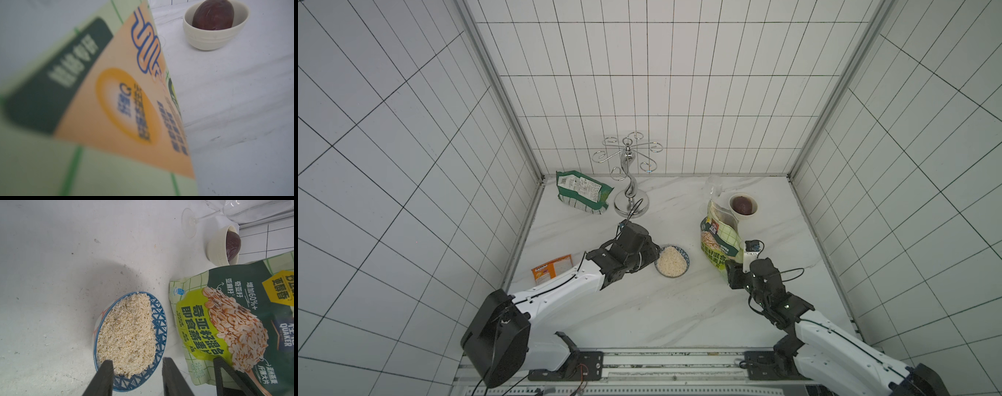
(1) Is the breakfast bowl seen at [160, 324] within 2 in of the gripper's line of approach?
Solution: no
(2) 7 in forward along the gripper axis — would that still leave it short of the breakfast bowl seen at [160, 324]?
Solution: no
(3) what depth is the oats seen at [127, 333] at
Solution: 6.7 in
